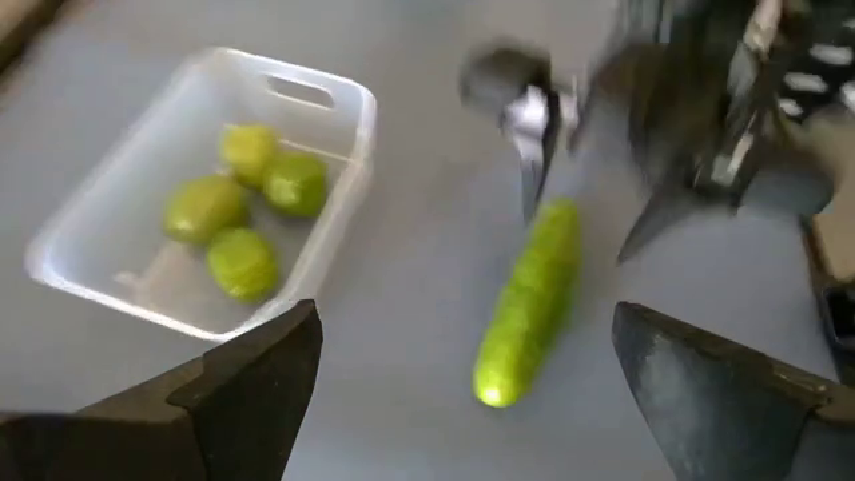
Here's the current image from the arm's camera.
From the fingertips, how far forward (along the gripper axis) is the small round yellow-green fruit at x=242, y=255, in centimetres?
16.9
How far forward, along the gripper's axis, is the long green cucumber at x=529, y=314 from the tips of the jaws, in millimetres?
156
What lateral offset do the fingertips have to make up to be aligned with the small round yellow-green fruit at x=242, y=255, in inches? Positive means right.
-5.3
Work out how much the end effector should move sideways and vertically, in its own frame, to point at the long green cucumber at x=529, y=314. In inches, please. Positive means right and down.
(2.1, 3.3)
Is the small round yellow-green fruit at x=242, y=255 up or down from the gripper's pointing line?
down
